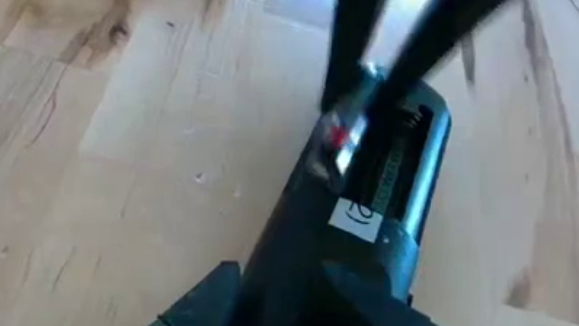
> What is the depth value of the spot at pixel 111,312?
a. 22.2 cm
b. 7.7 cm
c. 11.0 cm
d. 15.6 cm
c
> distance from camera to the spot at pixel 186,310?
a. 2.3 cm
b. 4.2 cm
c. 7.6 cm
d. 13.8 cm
c
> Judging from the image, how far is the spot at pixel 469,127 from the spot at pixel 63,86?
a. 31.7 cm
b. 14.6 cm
b
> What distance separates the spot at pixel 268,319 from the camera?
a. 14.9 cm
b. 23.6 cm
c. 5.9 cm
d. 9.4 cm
d
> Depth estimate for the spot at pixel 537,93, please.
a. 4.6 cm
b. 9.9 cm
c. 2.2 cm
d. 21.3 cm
d
